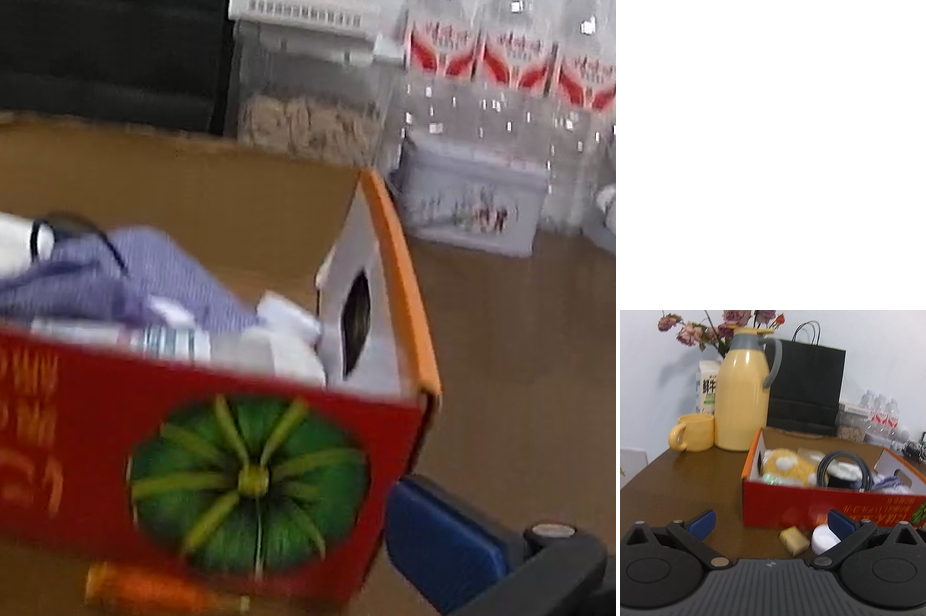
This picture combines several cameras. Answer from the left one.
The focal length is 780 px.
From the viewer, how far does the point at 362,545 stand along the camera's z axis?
19.7 cm

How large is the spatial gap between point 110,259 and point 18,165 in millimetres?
118

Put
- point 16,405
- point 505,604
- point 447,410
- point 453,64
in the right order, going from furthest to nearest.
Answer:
1. point 453,64
2. point 447,410
3. point 16,405
4. point 505,604

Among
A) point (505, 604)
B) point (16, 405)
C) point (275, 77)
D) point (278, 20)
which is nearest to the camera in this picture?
point (505, 604)

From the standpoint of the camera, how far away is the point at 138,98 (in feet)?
1.748

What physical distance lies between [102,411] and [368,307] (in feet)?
0.404

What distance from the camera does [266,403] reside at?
17.8 cm

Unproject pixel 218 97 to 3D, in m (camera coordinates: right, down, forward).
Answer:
(-0.060, -0.149, 0.537)

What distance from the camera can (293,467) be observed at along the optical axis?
18.6 cm

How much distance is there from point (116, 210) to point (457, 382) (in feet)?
0.631

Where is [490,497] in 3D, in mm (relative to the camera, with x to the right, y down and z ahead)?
(69, 68, 277)

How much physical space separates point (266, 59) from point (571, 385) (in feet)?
0.960

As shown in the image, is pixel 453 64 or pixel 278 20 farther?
pixel 453 64

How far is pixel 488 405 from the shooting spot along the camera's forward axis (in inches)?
13.44

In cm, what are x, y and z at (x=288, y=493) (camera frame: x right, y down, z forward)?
(-0.4, 4.5, 18.9)

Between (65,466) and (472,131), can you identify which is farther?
(472,131)

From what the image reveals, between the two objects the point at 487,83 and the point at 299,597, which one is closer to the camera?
the point at 299,597

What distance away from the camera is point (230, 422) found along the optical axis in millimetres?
180

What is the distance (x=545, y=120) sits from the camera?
598 mm

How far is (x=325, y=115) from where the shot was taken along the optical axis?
1.719ft

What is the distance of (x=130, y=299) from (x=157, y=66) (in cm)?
34.1

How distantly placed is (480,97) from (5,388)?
1.641ft

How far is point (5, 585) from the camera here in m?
0.186
